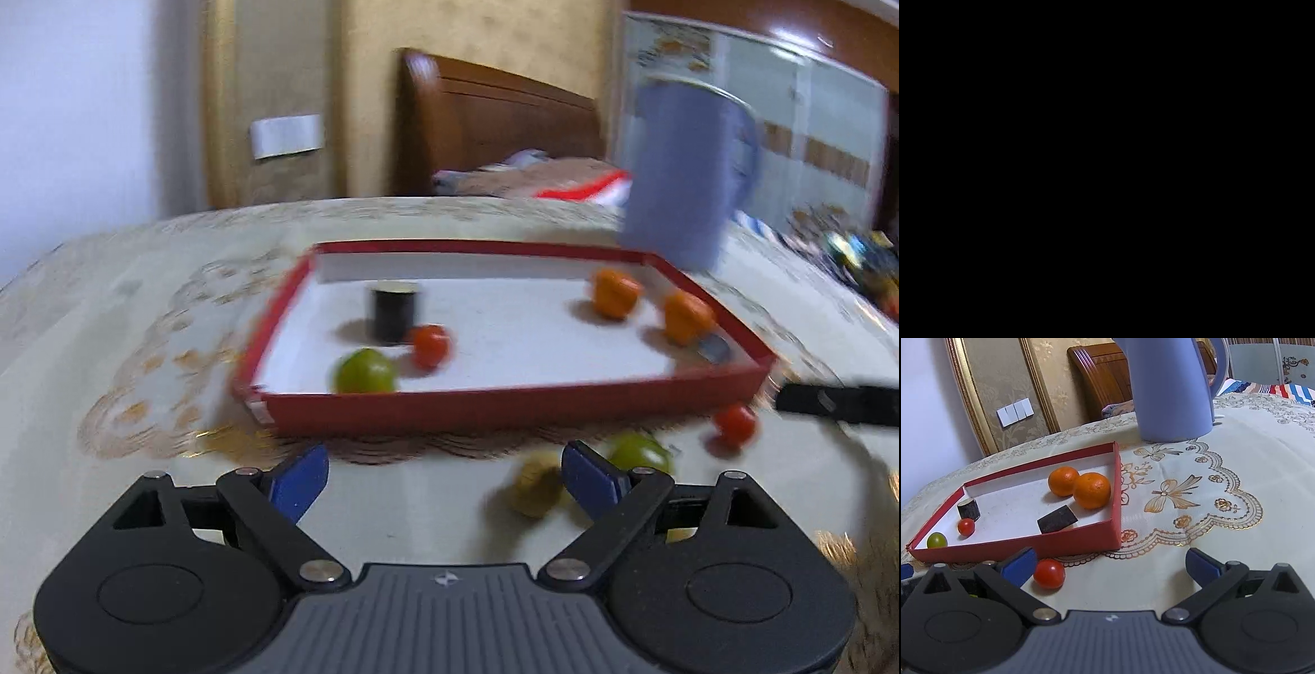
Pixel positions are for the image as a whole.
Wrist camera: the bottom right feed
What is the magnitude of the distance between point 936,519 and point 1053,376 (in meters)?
1.036

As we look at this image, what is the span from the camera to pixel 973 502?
309mm

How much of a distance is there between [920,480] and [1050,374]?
33.74 inches

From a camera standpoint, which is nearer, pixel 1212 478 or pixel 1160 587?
pixel 1160 587

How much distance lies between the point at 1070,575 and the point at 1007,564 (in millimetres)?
96

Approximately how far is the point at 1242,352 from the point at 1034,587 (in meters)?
3.698

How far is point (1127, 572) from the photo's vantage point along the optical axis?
0.571 feet

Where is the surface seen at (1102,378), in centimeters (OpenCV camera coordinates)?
(-3.0, -71.6, 113.8)

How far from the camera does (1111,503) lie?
0.835 feet

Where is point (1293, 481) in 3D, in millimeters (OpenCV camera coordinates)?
(211, -24, 193)

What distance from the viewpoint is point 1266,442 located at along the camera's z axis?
28.0cm

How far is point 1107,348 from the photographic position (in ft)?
3.794

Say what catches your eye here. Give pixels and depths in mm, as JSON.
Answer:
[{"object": "red cardboard tray", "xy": [1075, 543], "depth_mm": 191}]

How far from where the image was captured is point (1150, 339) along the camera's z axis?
288mm

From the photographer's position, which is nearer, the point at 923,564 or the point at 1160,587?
the point at 1160,587

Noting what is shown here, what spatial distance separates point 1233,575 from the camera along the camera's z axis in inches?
2.99

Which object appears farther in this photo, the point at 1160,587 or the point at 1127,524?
the point at 1127,524

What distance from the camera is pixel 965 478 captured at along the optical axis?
1.838 ft
